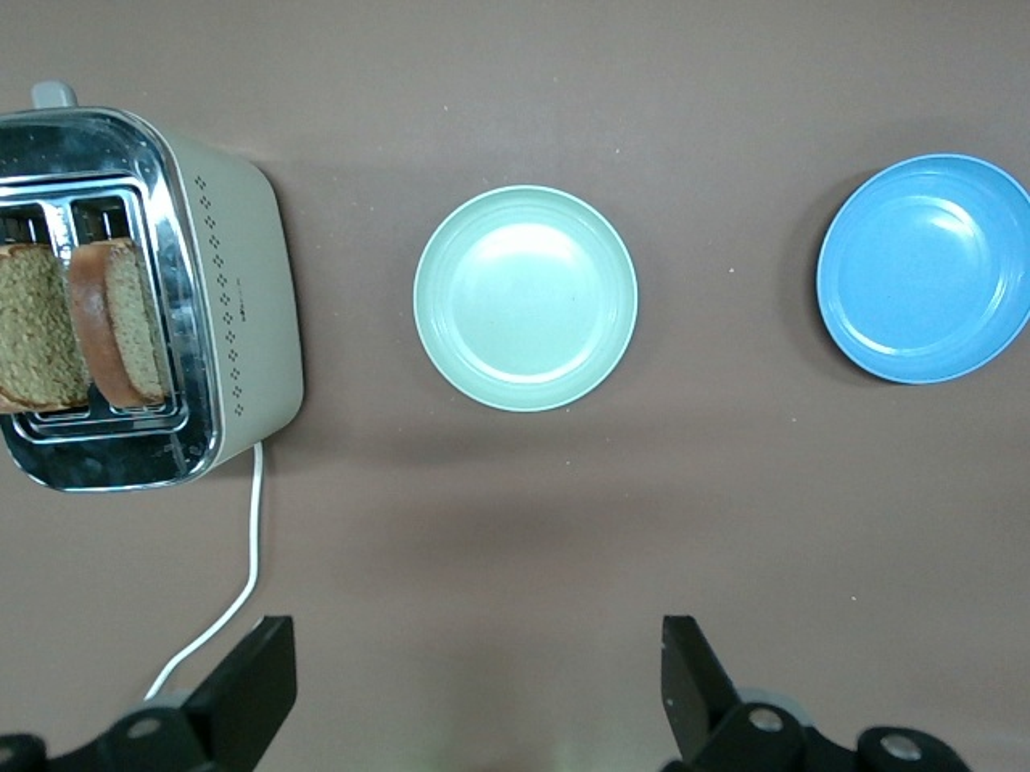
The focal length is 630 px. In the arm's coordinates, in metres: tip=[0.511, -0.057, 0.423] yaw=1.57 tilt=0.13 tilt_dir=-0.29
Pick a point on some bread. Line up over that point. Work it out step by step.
Bread: pixel (41, 362)
Going straight down, the gripper lands at: (525, 364)
Gap right in the image ≈ -0.309 m
Gap up in the image ≈ 0.036 m
Image right, in the arm's axes = (cos(yaw), sin(yaw)) = (cos(1.57), sin(1.57)) = (0.001, 1.000)
Image up, in the arm's axes = (-sin(yaw), cos(yaw)) = (-1.000, 0.001)
Move = gap right × image right + gap up × image up = -0.309 × (0.001, 1.000) + 0.036 × (-1.000, 0.001) = (-0.036, -0.309) m
Target = tip + move = (0.511, -0.057) + (-0.036, -0.309) = (0.475, -0.366) m
Length of the move = √((-0.036)² + (-0.309)²) = 0.311 m
Lined up already (within 0.02 m)? 0.311 ≥ 0.02, so no
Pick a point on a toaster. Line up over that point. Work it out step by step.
Toaster: pixel (87, 172)
Going straight down, the gripper lands at: (525, 364)
Gap right in the image ≈ -0.266 m
Gap up in the image ≈ 0.154 m
Image right, in the arm's axes = (cos(yaw), sin(yaw)) = (cos(1.57), sin(1.57)) = (0.001, 1.000)
Image up, in the arm's axes = (-sin(yaw), cos(yaw)) = (-1.000, 0.001)
Move = gap right × image right + gap up × image up = -0.266 × (0.001, 1.000) + 0.154 × (-1.000, 0.001) = (-0.154, -0.266) m
Target = tip + move = (0.511, -0.057) + (-0.154, -0.266) = (0.357, -0.323) m
Length of the move = √((-0.154)² + (-0.266)²) = 0.307 m
Lined up already (within 0.02 m)? 0.307 ≥ 0.02, so no
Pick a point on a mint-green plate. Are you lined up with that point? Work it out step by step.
Mint-green plate: pixel (523, 277)
Going straight down, the gripper lands at: (525, 364)
Gap right in the image ≈ 0.000 m
Gap up in the image ≈ 0.080 m
Image right, in the arm's axes = (cos(yaw), sin(yaw)) = (cos(1.57), sin(1.57)) = (0.001, 1.000)
Image up, in the arm's axes = (-sin(yaw), cos(yaw)) = (-1.000, 0.001)
Move = gap right × image right + gap up × image up = 0.000 × (0.001, 1.000) + 0.080 × (-1.000, 0.001) = (-0.080, 0.000) m
Target = tip + move = (0.511, -0.057) + (-0.080, 0.000) = (0.431, -0.057) m
Length of the move = √((-0.080)² + 0.000²) = 0.080 m
Lined up (within 0.02 m)? 0.080 ≥ 0.02, so no
